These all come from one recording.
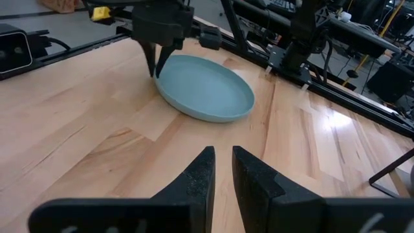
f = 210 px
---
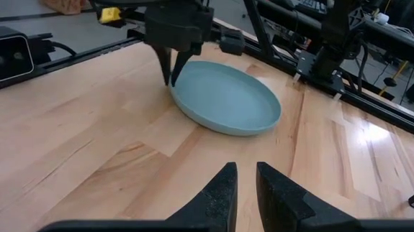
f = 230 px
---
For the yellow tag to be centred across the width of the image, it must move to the right.
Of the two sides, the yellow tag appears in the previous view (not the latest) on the left.
